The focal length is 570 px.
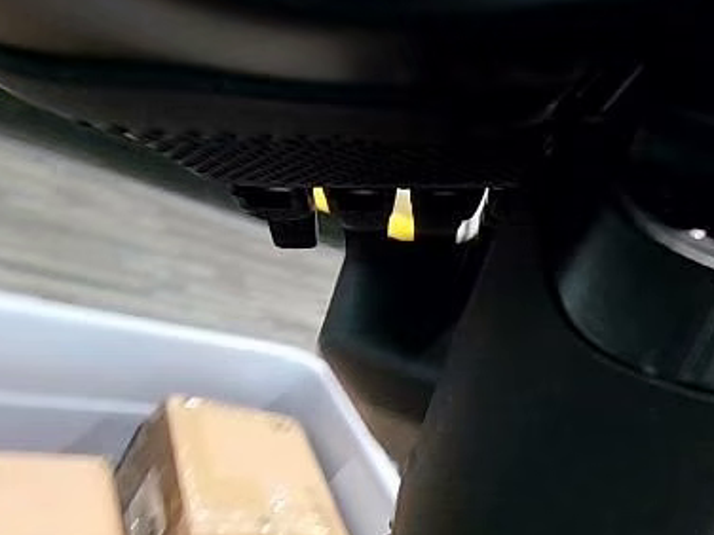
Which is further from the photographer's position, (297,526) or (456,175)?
(297,526)

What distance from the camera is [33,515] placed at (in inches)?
14.00

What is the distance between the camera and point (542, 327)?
6.7 cm

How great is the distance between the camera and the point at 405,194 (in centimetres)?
11.1

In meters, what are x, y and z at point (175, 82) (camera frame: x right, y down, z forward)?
(-0.017, -0.018, 0.059)

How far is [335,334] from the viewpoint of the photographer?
149mm

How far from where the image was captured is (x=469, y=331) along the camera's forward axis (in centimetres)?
7.7

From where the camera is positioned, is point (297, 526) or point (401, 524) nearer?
point (401, 524)

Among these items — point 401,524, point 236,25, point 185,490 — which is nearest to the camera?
point 236,25

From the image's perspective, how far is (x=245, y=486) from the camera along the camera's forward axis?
40.0 cm

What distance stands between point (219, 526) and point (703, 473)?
1.153 ft

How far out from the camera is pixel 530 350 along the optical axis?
6.8 centimetres

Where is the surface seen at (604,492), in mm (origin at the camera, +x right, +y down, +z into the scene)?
(31, 28, 67)

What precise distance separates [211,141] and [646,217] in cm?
4.8

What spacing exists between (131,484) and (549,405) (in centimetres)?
43.2

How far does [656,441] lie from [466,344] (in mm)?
27

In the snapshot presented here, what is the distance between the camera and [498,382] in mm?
72

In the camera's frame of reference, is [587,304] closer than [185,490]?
Yes

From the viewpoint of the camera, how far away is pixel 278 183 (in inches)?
3.08

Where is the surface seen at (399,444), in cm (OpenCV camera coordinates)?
(1.2, 5.1, 15.8)

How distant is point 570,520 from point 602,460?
10mm

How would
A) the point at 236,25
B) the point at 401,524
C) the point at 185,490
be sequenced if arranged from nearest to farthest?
the point at 236,25
the point at 401,524
the point at 185,490

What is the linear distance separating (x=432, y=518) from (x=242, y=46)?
0.220 feet
